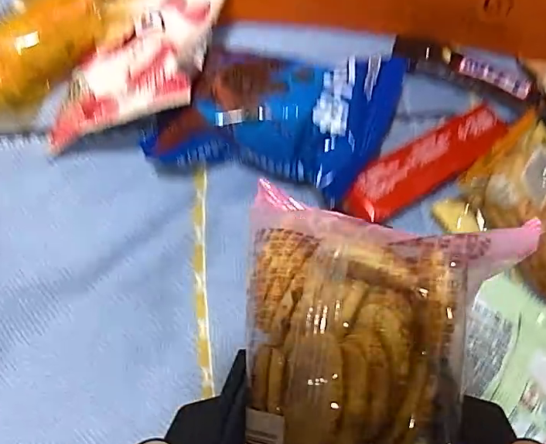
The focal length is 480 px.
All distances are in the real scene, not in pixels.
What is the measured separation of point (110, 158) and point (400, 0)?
180 millimetres

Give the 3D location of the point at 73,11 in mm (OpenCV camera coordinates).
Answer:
(-108, -110, 218)

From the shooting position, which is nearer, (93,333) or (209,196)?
(93,333)

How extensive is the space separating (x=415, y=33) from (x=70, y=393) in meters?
0.273

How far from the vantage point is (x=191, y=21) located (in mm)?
225

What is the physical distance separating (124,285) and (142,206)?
3.8cm

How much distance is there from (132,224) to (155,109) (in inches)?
2.09

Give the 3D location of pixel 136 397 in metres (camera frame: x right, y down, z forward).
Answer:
(-0.059, 0.072, 0.183)

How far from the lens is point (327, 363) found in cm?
9.3

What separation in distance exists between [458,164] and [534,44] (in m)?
0.125

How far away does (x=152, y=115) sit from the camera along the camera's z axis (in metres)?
0.202

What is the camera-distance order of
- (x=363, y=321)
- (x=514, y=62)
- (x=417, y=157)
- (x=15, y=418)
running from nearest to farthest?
1. (x=363, y=321)
2. (x=15, y=418)
3. (x=417, y=157)
4. (x=514, y=62)

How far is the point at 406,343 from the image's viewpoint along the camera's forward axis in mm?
90

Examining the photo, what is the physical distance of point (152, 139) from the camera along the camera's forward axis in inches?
7.90

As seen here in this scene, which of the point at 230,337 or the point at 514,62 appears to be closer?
the point at 230,337

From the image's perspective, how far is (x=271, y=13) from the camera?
10.26 inches

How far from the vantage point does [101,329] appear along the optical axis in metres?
0.193

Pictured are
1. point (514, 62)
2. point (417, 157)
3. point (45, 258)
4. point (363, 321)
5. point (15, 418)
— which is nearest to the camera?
point (363, 321)

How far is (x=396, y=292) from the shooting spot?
0.095m

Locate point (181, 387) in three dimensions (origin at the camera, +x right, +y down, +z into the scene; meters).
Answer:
(-0.039, 0.067, 0.187)

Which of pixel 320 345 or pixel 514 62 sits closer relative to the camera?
pixel 320 345

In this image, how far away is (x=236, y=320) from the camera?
20.1cm
